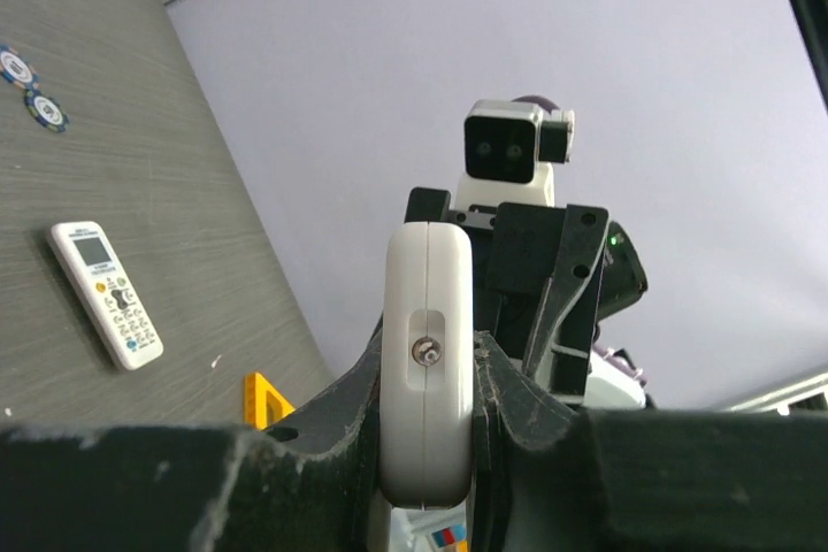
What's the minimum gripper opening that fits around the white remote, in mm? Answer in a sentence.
To grasp the white remote, the gripper must open about 44 millimeters.
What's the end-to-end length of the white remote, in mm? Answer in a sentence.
The object referred to as the white remote is roughly 131 millimeters long.
